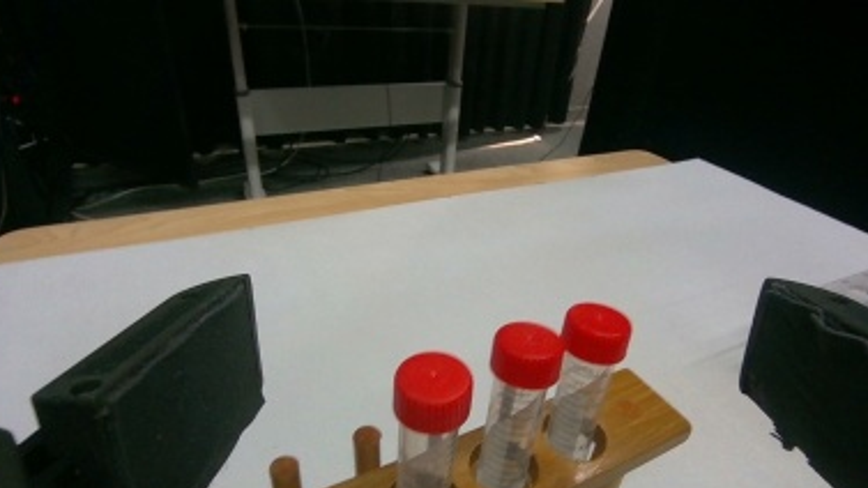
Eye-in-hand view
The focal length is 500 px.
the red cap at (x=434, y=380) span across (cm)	1.9
